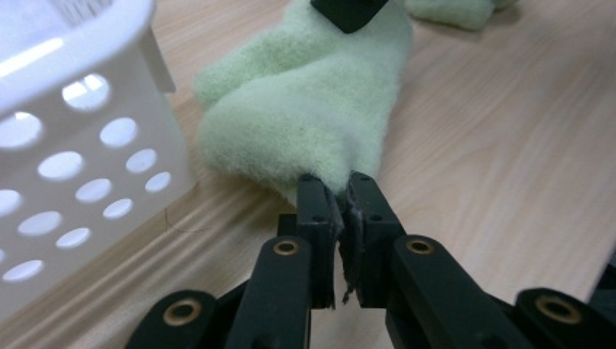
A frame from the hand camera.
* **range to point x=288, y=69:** 11 centimetres
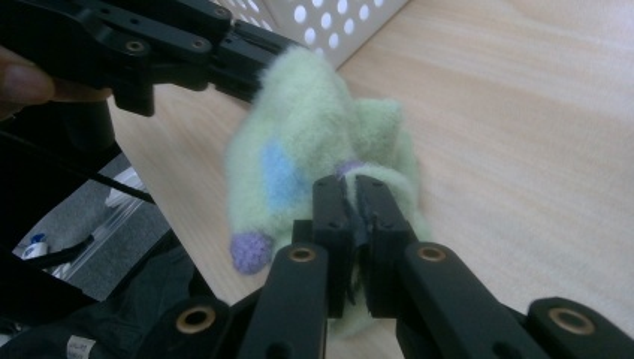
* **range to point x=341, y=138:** 11 centimetres
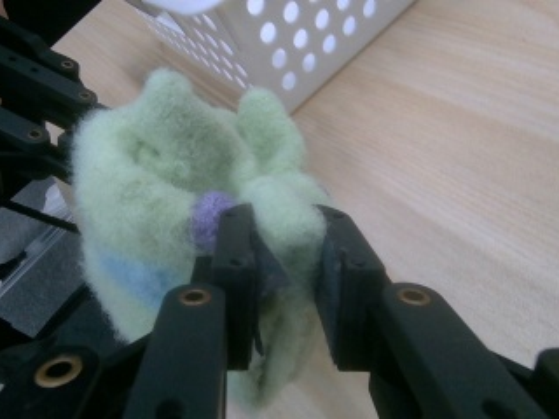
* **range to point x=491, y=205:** 16 centimetres
